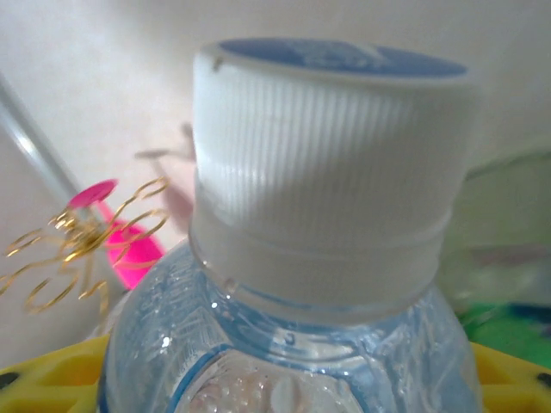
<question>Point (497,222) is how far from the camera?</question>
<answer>30.5 centimeters</answer>
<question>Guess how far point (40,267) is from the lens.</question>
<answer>71.3 centimeters</answer>
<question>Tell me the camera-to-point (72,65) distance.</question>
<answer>52.0 centimeters</answer>
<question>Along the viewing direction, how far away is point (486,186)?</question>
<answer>29.7 centimeters</answer>
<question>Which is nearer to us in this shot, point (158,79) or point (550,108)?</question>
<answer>point (550,108)</answer>
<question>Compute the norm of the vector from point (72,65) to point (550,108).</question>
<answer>62.0 centimeters</answer>
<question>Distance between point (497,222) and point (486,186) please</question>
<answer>3.6 centimeters</answer>
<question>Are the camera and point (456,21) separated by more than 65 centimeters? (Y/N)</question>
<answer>N</answer>
